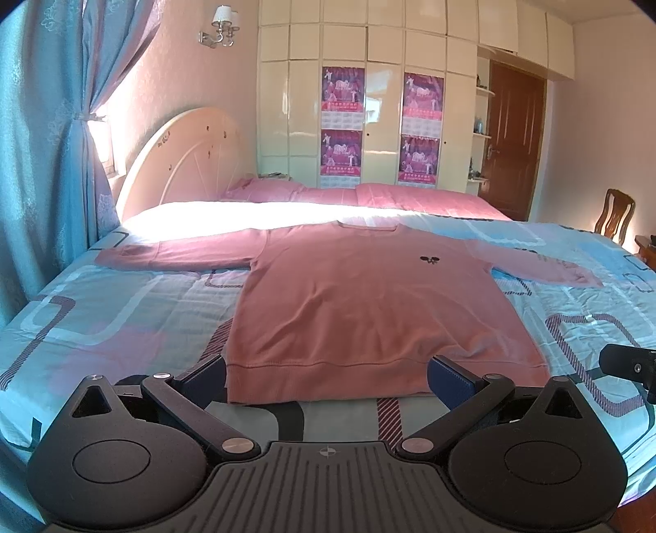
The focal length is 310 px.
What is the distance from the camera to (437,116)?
95.48 inches

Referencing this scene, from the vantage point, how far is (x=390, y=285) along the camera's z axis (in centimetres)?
60.9

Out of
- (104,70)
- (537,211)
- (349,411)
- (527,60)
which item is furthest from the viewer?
(537,211)

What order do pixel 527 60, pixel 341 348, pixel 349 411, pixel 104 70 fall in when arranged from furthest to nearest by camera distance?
pixel 527 60 > pixel 104 70 > pixel 341 348 > pixel 349 411

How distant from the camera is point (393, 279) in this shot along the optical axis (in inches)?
24.76

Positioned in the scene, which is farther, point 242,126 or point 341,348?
point 242,126

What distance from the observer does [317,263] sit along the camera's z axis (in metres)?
0.694

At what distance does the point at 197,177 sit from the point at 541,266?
5.344 ft

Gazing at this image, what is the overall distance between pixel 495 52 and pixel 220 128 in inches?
103.75

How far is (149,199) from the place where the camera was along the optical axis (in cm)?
112.2

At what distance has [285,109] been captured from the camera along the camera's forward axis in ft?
8.083

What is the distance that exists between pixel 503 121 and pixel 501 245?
282.4 cm

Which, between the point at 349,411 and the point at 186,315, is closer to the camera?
the point at 349,411

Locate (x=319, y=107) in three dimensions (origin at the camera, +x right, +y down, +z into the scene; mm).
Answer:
(-68, -1559, 2452)

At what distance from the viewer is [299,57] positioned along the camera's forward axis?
7.214ft

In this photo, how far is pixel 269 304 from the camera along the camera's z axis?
22.31 inches

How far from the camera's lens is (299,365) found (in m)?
0.432

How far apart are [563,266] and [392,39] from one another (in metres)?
2.517

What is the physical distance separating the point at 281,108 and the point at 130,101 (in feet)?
5.782

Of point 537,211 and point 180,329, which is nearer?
point 180,329

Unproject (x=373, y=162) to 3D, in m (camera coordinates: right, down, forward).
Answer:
(0.427, -1.110, 2.702)

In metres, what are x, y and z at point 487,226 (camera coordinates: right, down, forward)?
(0.506, -0.179, 0.881)

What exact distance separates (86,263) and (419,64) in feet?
9.282
